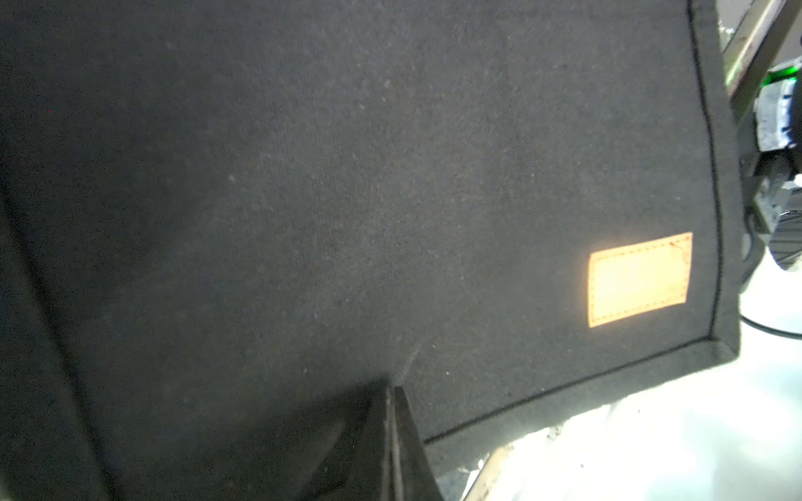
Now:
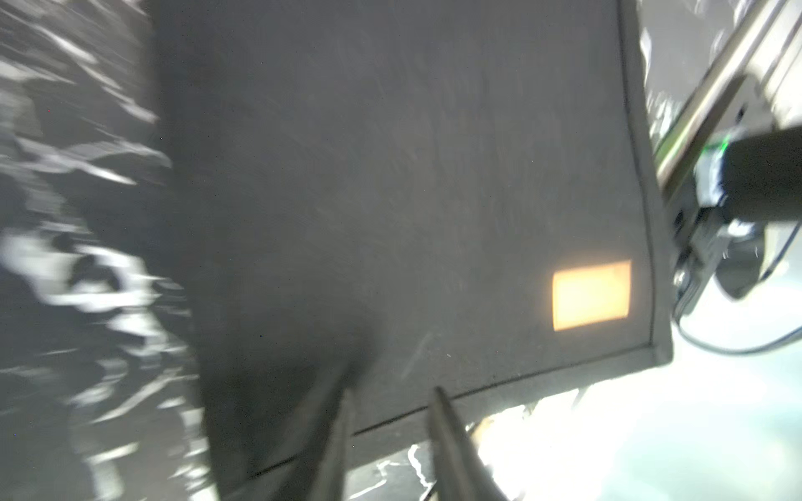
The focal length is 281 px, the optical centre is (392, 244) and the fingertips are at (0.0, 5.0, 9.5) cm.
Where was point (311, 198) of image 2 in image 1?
[216, 157]
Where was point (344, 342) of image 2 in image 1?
[293, 379]
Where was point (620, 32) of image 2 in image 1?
out of view
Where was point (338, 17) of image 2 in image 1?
out of view
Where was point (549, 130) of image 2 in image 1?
[584, 43]
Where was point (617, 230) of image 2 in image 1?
[674, 189]
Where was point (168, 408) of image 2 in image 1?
out of view
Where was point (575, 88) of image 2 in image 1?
out of view
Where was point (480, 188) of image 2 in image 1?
[487, 136]
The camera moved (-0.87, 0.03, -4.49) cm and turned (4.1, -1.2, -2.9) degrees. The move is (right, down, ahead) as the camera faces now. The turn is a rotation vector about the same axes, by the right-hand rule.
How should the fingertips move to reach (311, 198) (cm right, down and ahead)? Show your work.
In image 1: (216, 157)
Lens distortion: small
Without the rotation = (216, 157) rotated by (-4.1, 1.2, 2.9) degrees = (231, 171)
Parallax in x = 231 - 311 = -80 px
Pixels from centre = 231 - 392 = -161 px
Depth = (focal length × move right - pixels from centre × move ahead) / parallax = (281 × (-0.87) - (-161) × (-4.49)) / (-80) = (-244.47 - 722.89) / (-80) = -967.36 / (-80) = 12.1 cm
Right of the camera = (x - centre x) × depth / focal length = (311 - 392) × 12.1 / 281 = -3.5 cm
Down from the camera = (y - centre y) × depth / focal length = (198 - 244) × 12.1 / 281 = -2.0 cm
Offset = (right, down, depth) - fingertips = (-3.5, -2.0, 12.1) - (0.0, 5.0, 9.5) = (-3.5, -7.0, 2.6) cm
Is that point where the fingertips would close? no
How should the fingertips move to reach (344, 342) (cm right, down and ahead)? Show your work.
In image 1: (293, 379)
Lens distortion: small
Without the rotation = (293, 379) rotated by (-4.1, 1.2, 2.9) degrees = (289, 398)
Parallax in y = 398 - 342 = 56 px
Pixels from centre = 398 - 244 = 154 px
Depth = (focal length × move down - pixels from centre × move ahead) / parallax = (281 × 0.03 - 154 × (-4.49)) / 56 = (8.43 - (-691.46)) / 56 = 699.89 / 56 = 12.5 cm
Right of the camera ≈ -2.1 cm
Down from the camera ≈ 4.1 cm
Offset = (right, down, depth) - fingertips = (-2.1, 4.1, 12.5) - (0.0, 5.0, 9.5) = (-2.1, -0.9, 3.0) cm
Is that point where the fingertips would close? no
